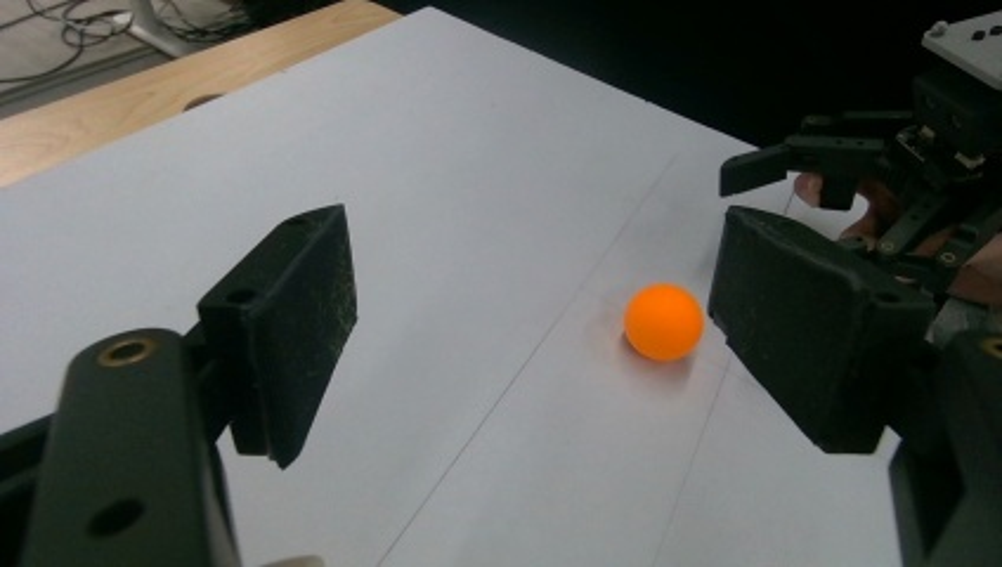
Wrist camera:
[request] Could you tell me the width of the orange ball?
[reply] approximately 0.038 m
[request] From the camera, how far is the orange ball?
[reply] approximately 0.255 m
